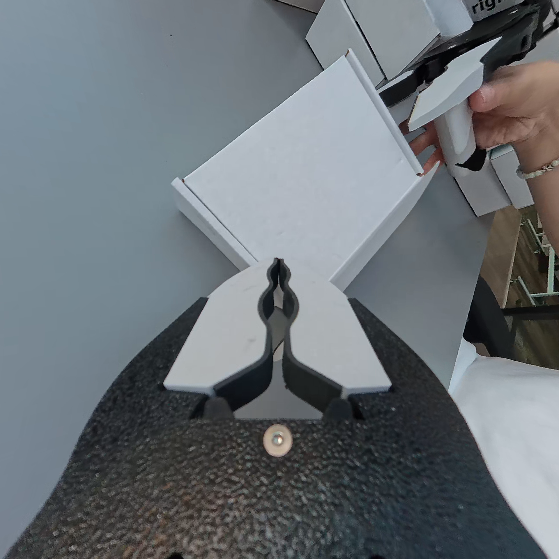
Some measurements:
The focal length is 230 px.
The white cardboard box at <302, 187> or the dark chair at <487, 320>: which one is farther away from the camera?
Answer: the dark chair
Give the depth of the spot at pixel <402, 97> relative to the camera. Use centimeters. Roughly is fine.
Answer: about 23 centimeters
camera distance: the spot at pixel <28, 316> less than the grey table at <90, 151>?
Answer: yes
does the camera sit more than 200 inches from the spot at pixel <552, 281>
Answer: no
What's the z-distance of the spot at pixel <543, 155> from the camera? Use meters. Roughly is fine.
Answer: about 0.24 meters
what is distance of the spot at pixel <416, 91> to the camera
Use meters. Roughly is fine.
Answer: about 0.25 meters
